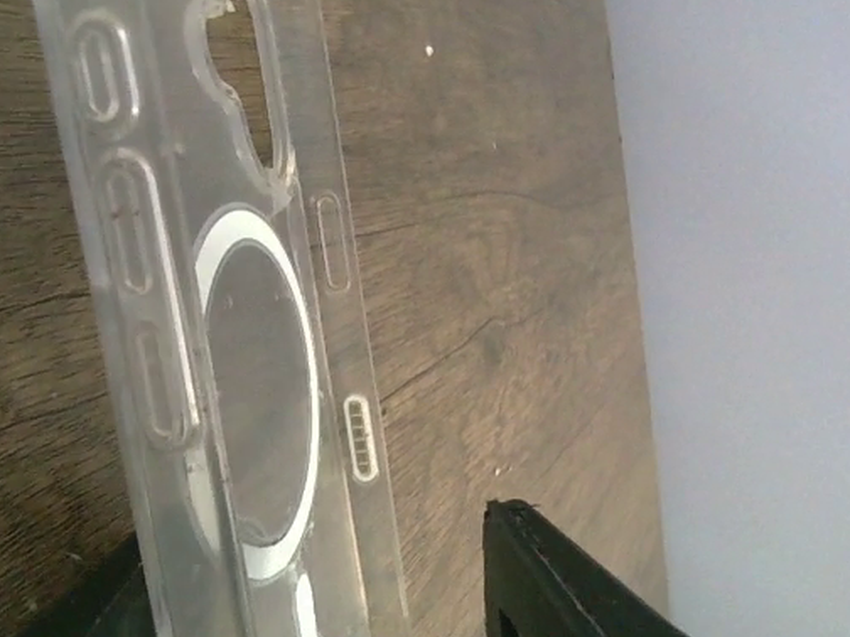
[request] If I want the fingers aimed exactly at the case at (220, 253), how do I shift them without going forward?
[reply] 0.021 meters to the left and 0.032 meters up, roughly.
[request] how far is the case in front of gripper along the direction its pointing
[reply] 0.032 meters.
